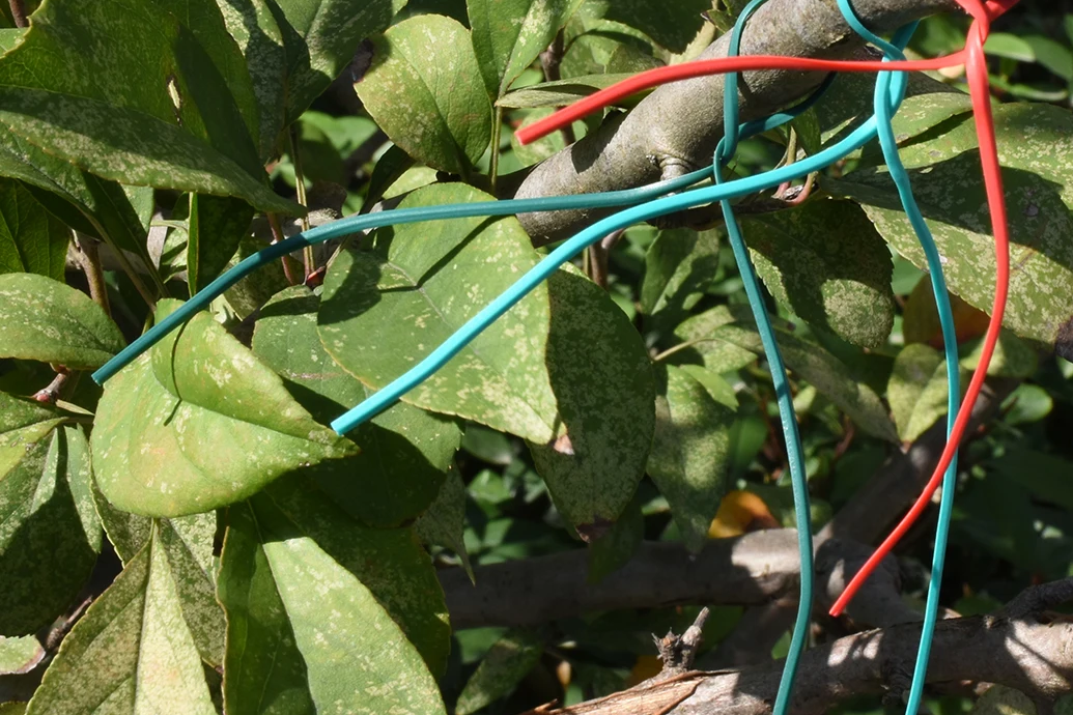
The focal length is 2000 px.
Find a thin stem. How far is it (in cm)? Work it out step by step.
Location: (301, 197)
Endpoints: (292, 124), (310, 278)
Apparent span = sqrt((310 - 292)**2 + (278 - 124)**2) = 155 px
Real span ~ 3.4 cm
Depth = focal length * real span / apparent span = 2000 * 3.4 / 155 = 43.9 cm
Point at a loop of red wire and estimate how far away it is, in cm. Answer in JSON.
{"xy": [872, 66], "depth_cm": 34.5}
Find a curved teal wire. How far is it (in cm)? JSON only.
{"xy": [786, 426], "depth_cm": 38.5}
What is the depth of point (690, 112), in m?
0.39
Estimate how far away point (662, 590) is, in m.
0.59
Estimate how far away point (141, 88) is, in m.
0.37
